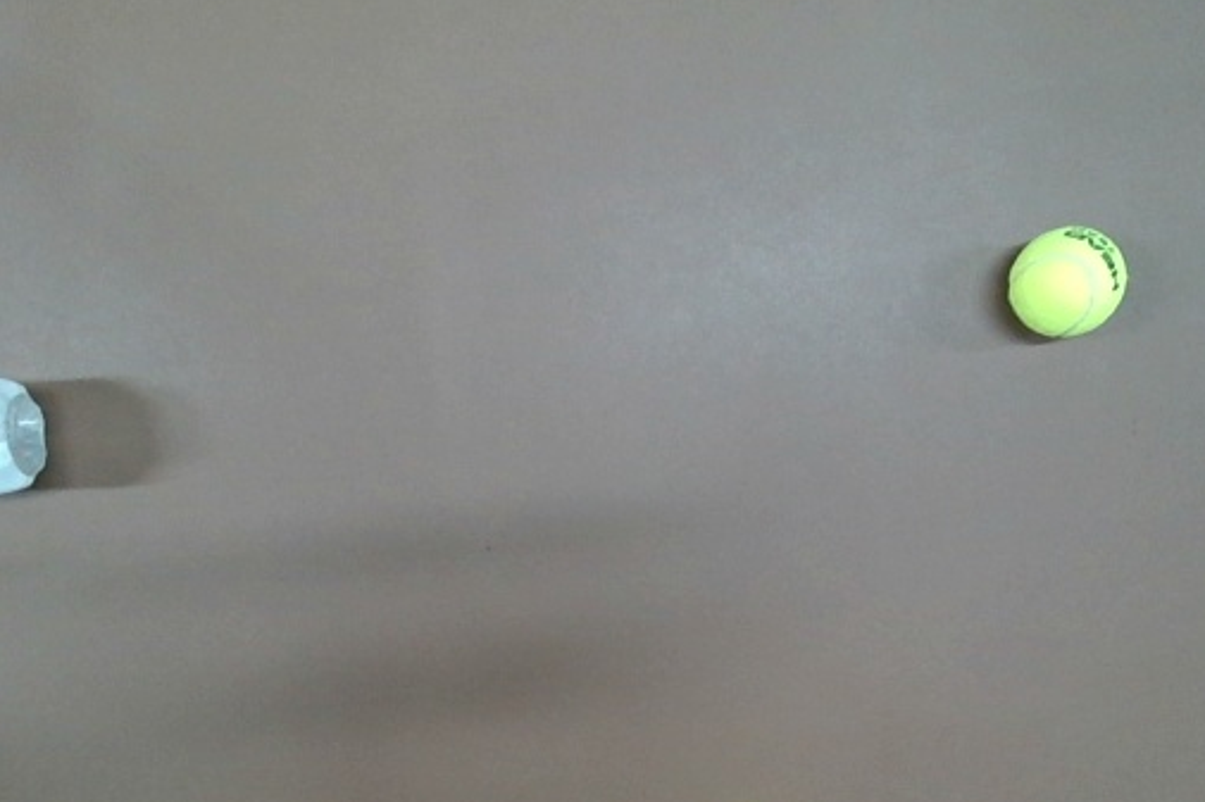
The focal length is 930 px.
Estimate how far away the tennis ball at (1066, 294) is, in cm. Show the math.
Physical size ≈ 6.6 cm
Endpoints: (1066, 227), (1066, 336)
Size in pixels = 336 - 227 = 109 px
Depth = focal length × physical size / size in pixels = 930 × 6.6 / 109 = 56.3 cm
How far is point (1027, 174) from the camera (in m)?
0.594
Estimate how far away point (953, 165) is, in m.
0.596
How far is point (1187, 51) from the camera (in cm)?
57.6
